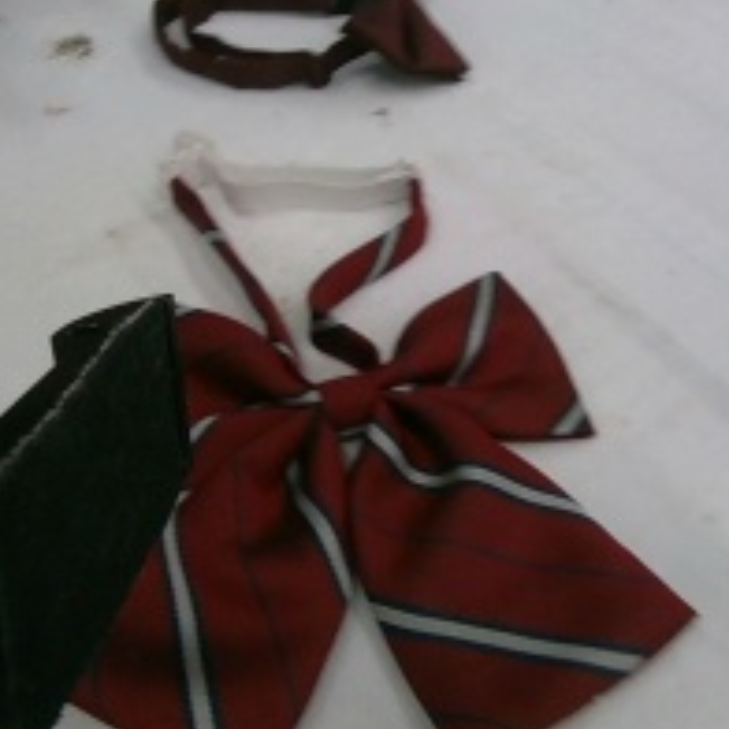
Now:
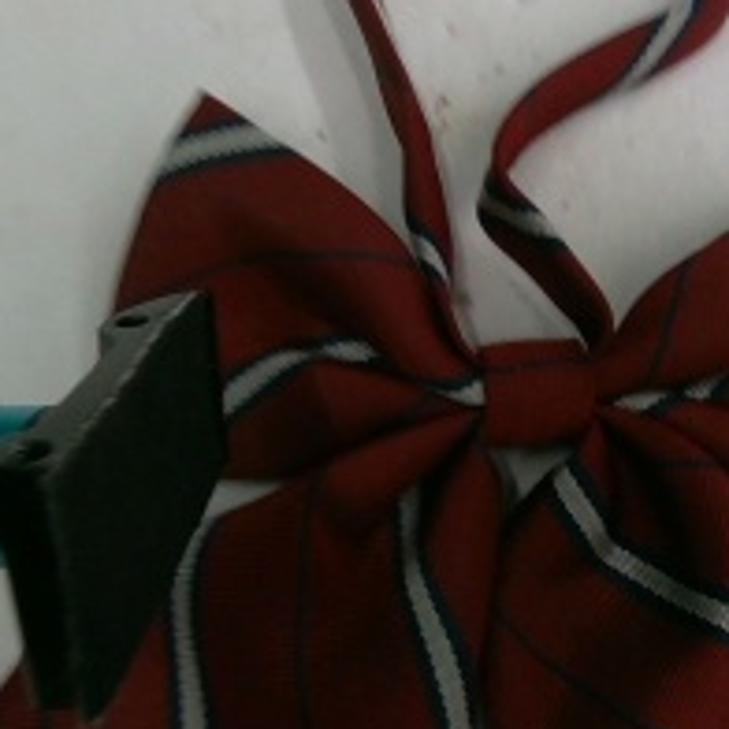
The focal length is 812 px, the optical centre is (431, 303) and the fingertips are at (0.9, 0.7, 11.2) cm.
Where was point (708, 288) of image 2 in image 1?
[424, 331]
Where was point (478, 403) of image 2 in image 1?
[316, 401]
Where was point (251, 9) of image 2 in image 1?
[171, 281]
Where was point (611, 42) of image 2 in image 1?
[362, 248]
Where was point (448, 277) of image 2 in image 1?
[294, 358]
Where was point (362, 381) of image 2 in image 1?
[256, 414]
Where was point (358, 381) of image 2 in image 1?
[254, 415]
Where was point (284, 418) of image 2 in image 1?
[216, 445]
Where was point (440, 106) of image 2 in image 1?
[283, 302]
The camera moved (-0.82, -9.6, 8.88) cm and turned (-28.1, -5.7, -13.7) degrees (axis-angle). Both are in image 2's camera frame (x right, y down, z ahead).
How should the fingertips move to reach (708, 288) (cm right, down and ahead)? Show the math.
Same point in image 1: (424, 331)
Lens distortion: small
Without the rotation = (424, 331) rotated by (28.1, 5.7, 13.7) degrees = (555, -84)
Parallax in y = -84 - 288 = -372 px
Pixels from centre = -84 - 303 = -387 px
Depth = (focal length · move down - pixels from centre · move ahead) / parallax = (812 · (-9.6) - (-387) · 8.88) / (-372) = (-7795.2 - (-3436.56)) / (-372) = -4358.64 / (-372) = 11.7 cm
Right of the camera = (x - centre x) · depth / focal length = (708 - 431) · 11.7 / 812 = 4.0 cm
Down from the camera = (y - centre y) · depth / focal length = (288 - 303) · 11.7 / 812 = -0.2 cm
Offset = (right, down, depth) - fingertips = (4.0, -0.2, 11.7) - (0.9, 0.7, 11.2) = (3.1, -0.9, 0.5) cm
Between the fingers? maybe
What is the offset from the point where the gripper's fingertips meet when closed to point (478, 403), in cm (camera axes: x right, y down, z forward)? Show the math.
Same point in image 1: (316, 401)
Lens distortion: small
Without the rotation = (316, 401) rotated by (28.1, 5.7, 13.7) degrees = (422, -31)
Parallax in y = -31 - 403 = -434 px
Pixels from centre = -31 - 303 = -334 px
Depth = (focal length · move down - pixels from centre · move ahead) / parallax = (812 · (-9.6) - (-334) · 8.88) / (-434) = (-7795.2 - (-2965.92)) / (-434) = -4829.28 / (-434) = 11.1 cm
Right of the camera = (x - centre x) · depth / focal length = (478 - 431) · 11.1 / 812 = 0.6 cm
Down from the camera = (y - centre y) · depth / focal length = (403 - 303) · 11.1 / 812 = 1.4 cm
Offset = (right, down, depth) - fingertips = (0.6, 1.4, 11.1) - (0.9, 0.7, 11.2) = (-0.3, 0.7, -0.1) cm
Between the fingers? yes
